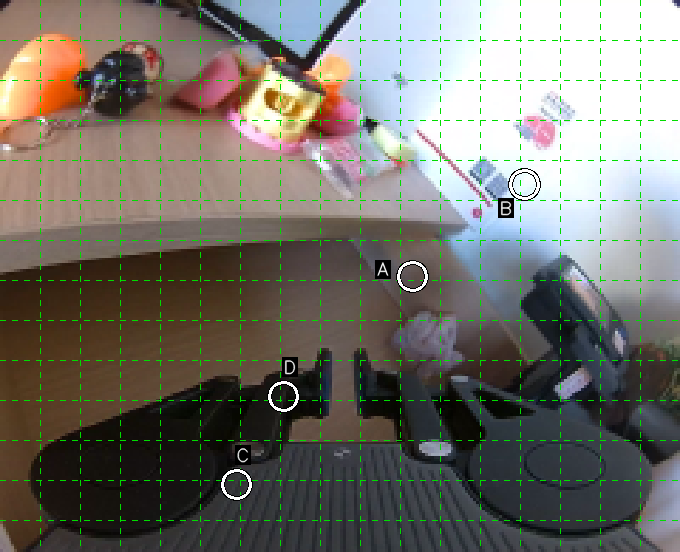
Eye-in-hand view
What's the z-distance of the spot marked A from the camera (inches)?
The spot marked A lies at roughly 14.4 inches from the camera.
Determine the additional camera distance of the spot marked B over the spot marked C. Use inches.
The depth of the spot marked B exceeds that of the spot marked C by 10.3 inches.
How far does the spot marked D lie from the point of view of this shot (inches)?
Seen from the camera, the spot marked D lies at a depth of 3.4 inches.
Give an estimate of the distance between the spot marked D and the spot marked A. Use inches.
The spot marked D and the spot marked A sit about 11.8 inches from each other.
